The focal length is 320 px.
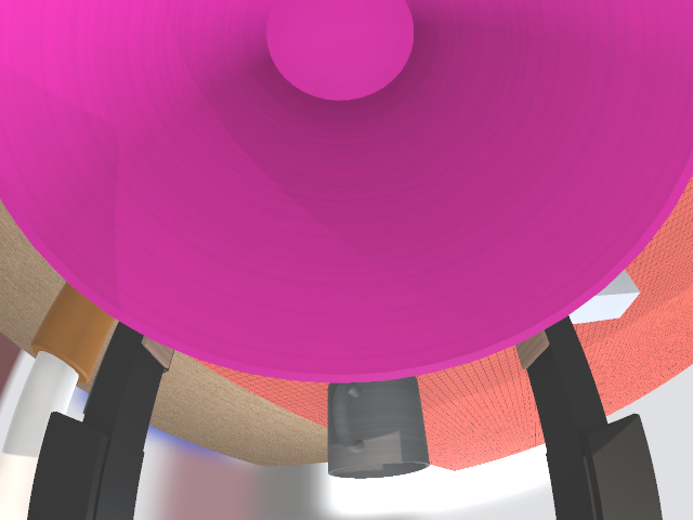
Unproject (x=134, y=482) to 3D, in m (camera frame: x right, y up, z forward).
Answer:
(-0.055, -0.058, 0.054)

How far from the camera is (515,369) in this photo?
291mm

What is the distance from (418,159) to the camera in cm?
7.3

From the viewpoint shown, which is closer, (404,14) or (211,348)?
(211,348)

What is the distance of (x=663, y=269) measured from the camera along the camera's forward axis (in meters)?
0.195

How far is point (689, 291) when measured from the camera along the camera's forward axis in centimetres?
22.9

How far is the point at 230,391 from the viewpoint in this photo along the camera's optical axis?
2386mm

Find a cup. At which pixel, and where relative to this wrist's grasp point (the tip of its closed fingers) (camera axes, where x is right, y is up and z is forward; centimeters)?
[343,168], offset (0.0, 3.3, -1.3)

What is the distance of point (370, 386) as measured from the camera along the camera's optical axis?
25.0cm

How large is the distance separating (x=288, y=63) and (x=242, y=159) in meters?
0.061

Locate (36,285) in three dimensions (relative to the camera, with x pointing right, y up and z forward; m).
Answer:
(-2.236, -0.183, 1.481)

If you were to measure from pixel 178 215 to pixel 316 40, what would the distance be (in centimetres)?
8.8

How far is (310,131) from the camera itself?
91 mm

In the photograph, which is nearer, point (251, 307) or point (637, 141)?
point (637, 141)

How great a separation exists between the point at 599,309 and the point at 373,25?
8.37 inches

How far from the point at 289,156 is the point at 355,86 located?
53mm

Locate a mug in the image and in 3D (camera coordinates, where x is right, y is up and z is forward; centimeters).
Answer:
(376, 429), at (2.3, -13.2, 22.1)

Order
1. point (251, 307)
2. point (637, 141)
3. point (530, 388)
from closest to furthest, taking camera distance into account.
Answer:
point (637, 141) → point (251, 307) → point (530, 388)

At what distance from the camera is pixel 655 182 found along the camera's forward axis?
0.026 meters
